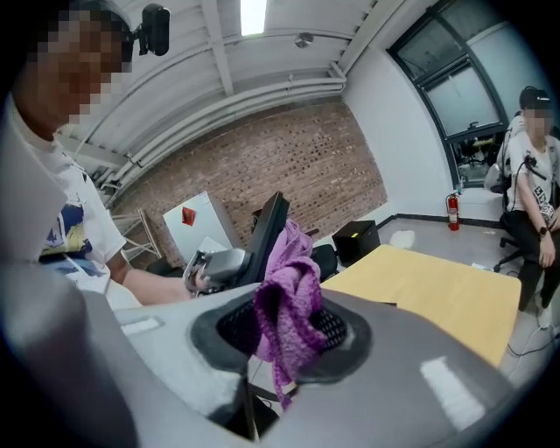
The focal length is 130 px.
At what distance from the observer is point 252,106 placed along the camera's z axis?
1412mm

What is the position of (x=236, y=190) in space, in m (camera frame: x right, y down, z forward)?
(-0.637, -0.431, 1.668)

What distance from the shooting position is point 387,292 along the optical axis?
0.335 meters

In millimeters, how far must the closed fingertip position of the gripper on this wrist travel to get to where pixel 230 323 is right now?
49

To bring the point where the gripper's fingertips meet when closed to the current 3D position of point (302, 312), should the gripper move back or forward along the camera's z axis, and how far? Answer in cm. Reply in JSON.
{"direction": "back", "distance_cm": 4.0}

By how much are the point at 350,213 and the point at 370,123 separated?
1.521m

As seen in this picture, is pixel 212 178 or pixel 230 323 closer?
pixel 230 323

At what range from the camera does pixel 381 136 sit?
5.065 feet

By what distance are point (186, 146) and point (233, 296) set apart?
7.485 feet

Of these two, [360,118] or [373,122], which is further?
[360,118]

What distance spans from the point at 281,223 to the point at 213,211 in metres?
1.145

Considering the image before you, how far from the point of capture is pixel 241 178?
1.662 m

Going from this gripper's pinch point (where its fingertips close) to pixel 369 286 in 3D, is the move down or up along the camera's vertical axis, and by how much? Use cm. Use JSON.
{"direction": "down", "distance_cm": 17.4}

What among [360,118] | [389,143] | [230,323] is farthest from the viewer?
[360,118]

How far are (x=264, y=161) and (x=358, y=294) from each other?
1.769 meters

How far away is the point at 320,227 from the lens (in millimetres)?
1894

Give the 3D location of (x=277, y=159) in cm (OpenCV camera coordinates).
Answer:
(-9.7, -86.8, 171.5)

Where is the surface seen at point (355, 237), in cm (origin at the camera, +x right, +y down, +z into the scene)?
(70.8, 14.7, 123.3)

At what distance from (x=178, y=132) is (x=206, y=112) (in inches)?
17.53

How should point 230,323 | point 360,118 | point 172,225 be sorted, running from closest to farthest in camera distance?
point 230,323 < point 172,225 < point 360,118

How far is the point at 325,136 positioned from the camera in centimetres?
178.2

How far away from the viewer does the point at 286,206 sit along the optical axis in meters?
0.157

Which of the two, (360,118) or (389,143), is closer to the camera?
(389,143)

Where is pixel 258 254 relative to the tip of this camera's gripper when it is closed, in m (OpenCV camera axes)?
(-0.019, -0.023, 0.019)

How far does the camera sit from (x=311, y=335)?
0.217ft

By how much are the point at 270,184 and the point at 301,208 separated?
537mm

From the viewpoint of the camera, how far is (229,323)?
0.066m
